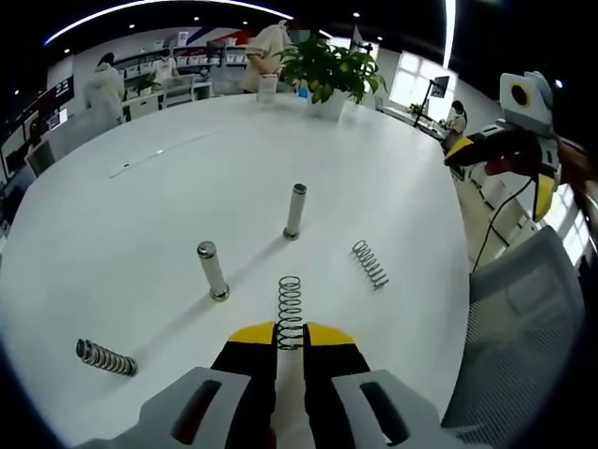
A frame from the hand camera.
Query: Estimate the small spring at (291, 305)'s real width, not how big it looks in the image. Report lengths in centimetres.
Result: Close to 1.8 cm.
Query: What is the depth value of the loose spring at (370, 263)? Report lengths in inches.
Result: Roughly 7.4 in from the viewpoint.
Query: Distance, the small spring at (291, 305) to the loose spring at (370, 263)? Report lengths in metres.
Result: approx 0.092 m
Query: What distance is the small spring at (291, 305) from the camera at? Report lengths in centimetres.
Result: Its depth is about 15.0 cm.
